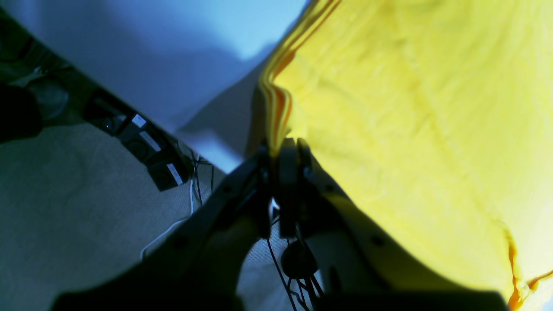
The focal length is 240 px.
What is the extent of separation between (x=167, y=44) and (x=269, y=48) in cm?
5.6

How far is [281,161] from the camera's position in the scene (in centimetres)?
9.8

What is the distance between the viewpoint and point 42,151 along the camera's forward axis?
0.696 metres

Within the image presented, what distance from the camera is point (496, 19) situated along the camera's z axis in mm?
163

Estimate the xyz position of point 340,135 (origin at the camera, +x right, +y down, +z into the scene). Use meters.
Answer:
(0.038, -0.014, 0.151)

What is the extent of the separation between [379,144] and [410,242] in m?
0.093

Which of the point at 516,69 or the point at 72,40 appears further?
the point at 516,69

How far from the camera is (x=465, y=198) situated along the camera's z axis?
0.645ft

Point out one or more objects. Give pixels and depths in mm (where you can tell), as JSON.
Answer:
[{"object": "bunched hem", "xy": [276, 108], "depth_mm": 127}, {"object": "power strip", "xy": [143, 147]}]

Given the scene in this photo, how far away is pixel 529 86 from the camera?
17.9 cm

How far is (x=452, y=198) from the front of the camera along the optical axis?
19.3cm

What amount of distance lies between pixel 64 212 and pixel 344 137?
973 mm

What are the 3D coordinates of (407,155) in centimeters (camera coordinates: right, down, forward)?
(9.2, -0.2, 17.0)

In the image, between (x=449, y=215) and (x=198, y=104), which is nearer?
(x=198, y=104)

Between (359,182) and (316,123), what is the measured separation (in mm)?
54

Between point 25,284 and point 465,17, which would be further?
point 25,284

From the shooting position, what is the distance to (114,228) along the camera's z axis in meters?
0.798

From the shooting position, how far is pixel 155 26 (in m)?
0.122
